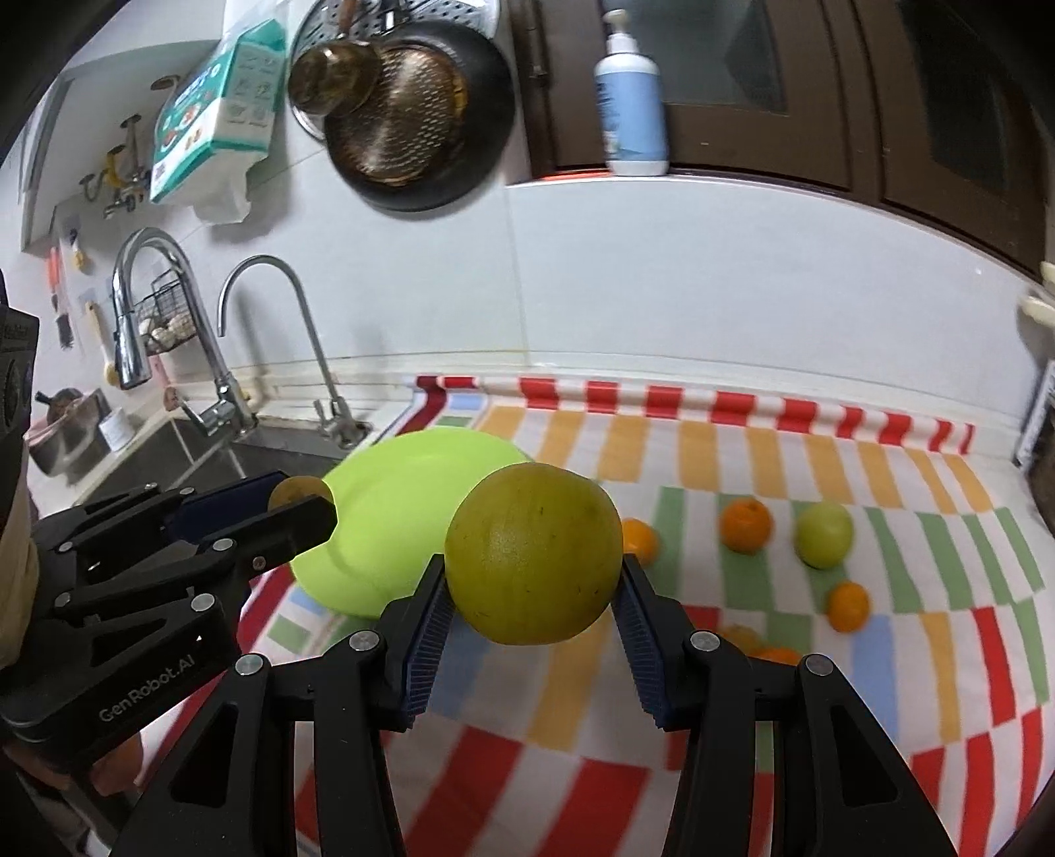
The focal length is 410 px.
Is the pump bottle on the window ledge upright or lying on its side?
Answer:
Upright
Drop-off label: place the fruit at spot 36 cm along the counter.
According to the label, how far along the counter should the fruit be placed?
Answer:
The fruit should be placed 36 cm along the counter.
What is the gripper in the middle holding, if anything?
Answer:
It is holding a round yellow-green fruit.
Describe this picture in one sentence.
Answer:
A black gripper holds a round yellow-green fruit over a kitchen counter covered with a colorful striped cloth, with a lime-green plate, more fruit and a sink nearby.
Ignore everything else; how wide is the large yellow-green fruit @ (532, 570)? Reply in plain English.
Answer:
Around 4.5cm, I'd say.
